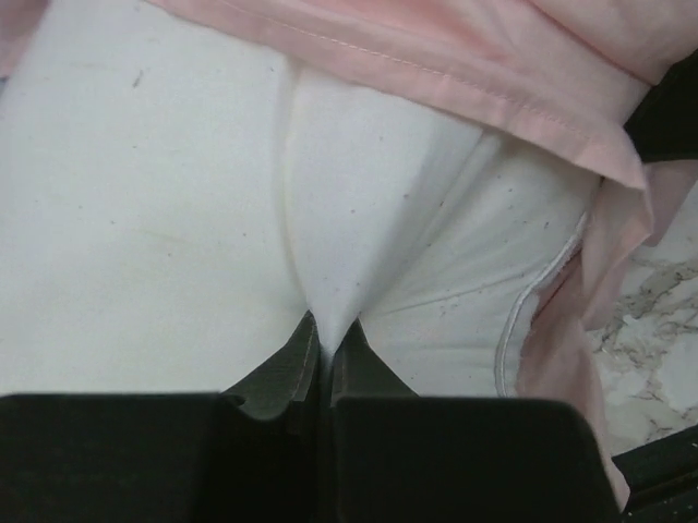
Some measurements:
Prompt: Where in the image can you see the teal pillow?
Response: I don't see the teal pillow anywhere in the frame.

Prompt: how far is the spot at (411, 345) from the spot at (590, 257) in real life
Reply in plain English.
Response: Estimated: 89 millimeters.

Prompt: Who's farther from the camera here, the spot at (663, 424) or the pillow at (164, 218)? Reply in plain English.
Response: the spot at (663, 424)

